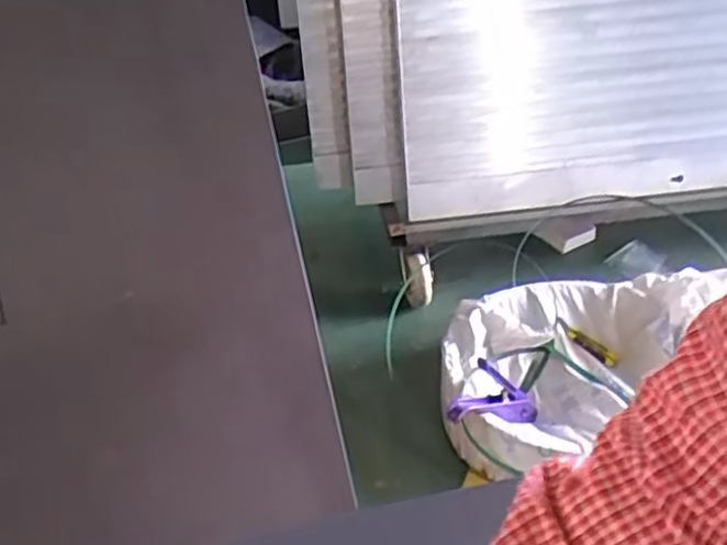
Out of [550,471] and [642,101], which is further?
[642,101]

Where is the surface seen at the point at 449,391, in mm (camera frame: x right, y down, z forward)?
(174, 241, 1480)

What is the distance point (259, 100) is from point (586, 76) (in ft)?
2.611

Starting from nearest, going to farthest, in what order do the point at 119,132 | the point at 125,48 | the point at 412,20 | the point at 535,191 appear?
the point at 125,48
the point at 119,132
the point at 412,20
the point at 535,191

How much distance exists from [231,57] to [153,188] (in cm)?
33.7

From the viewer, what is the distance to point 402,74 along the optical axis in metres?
1.710

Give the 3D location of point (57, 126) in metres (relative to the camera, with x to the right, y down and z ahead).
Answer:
(-0.563, -0.268, 1.347)

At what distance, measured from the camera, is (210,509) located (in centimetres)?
120.3

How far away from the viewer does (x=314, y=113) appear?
1.865 metres

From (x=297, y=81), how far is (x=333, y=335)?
1.366m

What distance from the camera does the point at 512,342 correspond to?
1590 millimetres

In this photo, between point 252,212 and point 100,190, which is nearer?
point 100,190

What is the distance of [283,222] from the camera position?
2.002 metres

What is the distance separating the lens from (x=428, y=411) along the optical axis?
158.1 centimetres

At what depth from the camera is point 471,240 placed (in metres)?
1.805

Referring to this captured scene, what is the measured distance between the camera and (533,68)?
1.820 m

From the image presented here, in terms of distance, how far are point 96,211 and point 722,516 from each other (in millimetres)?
1439

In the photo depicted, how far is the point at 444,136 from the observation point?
1.765 meters

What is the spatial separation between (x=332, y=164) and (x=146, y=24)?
75.3 centimetres

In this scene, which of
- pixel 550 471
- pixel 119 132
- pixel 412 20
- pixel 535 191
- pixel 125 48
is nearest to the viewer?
pixel 550 471

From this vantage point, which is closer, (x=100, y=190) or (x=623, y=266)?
(x=100, y=190)

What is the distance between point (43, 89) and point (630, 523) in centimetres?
123.4

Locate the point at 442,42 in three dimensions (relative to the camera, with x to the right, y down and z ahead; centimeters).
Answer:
(18.4, -54.0, 171.7)
